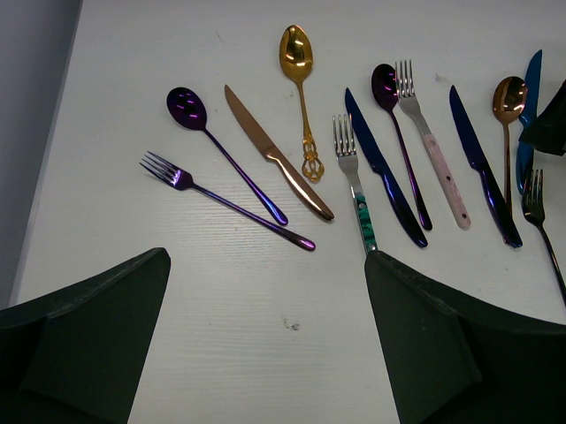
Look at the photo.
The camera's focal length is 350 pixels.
(1) Judging from the image, how far is the pink-handled fork at 433,149 from the purple fork at 177,177, in cm? Roughly is fine. Number only.
Solution: 30
(2) Looking at this photo, what's the depth of the teal-handled fork at 347,146, in cm? Roughly is fine. Number only.
Solution: 40
(3) Find the real distance, not the image one, between the gold spoon at 296,53 and the copper knife at 265,146. Measure in cm. Roughly is fine. Number only.
Solution: 12
(4) Find the distance between the purple spoon at 188,108 and the camera. Measure in cm. Roughly is fine. Number only.
Solution: 40
(5) i need the depth for the purple fork at 177,177
Measure in cm. Roughly is fine. Number only.
Solution: 39
